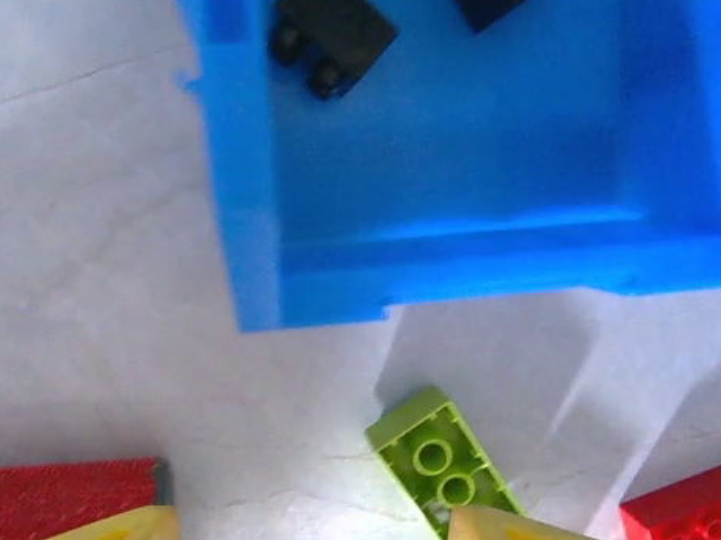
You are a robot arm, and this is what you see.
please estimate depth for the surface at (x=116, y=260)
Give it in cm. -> 20.5 cm
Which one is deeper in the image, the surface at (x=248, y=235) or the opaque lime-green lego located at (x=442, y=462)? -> the opaque lime-green lego located at (x=442, y=462)
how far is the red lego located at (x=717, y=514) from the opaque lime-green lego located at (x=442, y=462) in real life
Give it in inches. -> 4.4 in
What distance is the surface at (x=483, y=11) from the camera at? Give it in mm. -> 203 mm
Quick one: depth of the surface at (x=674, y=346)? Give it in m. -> 0.249 m
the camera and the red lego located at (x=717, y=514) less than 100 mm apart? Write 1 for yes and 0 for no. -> 0
